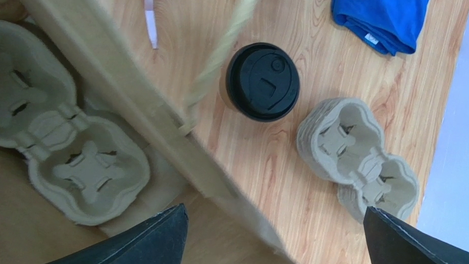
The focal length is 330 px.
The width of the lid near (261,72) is 8.5 cm.
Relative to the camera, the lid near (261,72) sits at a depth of 36.3 cm.
